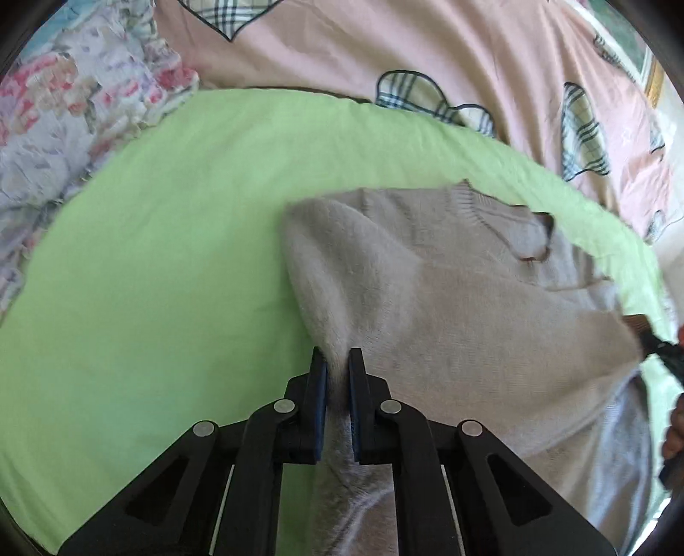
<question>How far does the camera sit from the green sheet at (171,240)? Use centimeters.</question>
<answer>16.5 centimeters</answer>
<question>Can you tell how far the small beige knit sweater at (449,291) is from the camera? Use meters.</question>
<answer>0.173 meters</answer>
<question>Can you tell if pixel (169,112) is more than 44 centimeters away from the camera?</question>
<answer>No</answer>
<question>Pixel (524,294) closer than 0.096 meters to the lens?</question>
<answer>No</answer>
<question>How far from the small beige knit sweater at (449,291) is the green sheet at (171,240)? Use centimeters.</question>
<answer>20.5 centimeters</answer>
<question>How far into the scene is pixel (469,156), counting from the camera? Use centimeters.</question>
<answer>29.1 centimeters</answer>
